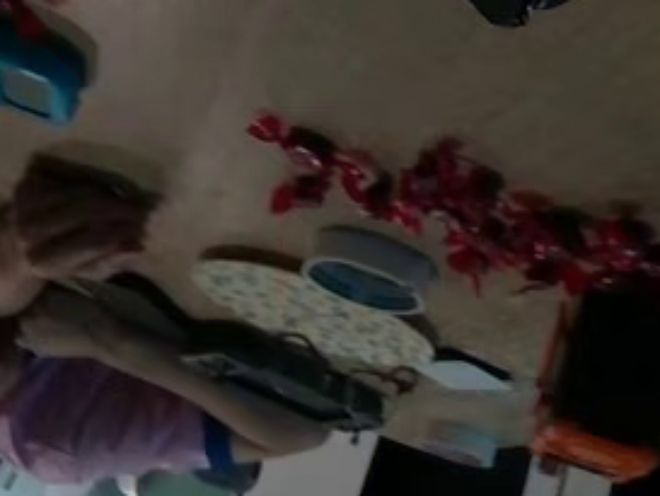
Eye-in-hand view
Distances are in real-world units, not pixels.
Query: Determine the distance from the spot at pixel 271,54 to the spot at pixel 78,332.
Result: Taking depth into account, the spot at pixel 271,54 and the spot at pixel 78,332 are 0.610 metres apart.
Query: Work out how far the spot at pixel 78,332 is from the camera's viewpoint.
Result: The scene depth at the spot at pixel 78,332 is 0.944 metres.
Query: Tell me how far into the scene the spot at pixel 388,47 sits, measured from the camera.
Result: The spot at pixel 388,47 lies at roughly 0.355 metres from the camera.
Query: distance from camera to the spot at pixel 317,110?
Result: The photo places the spot at pixel 317,110 at a depth of 0.427 metres.
Query: Find the distance between the spot at pixel 337,110 and the camera.
Result: The distance from the camera to the spot at pixel 337,110 is 0.420 metres.
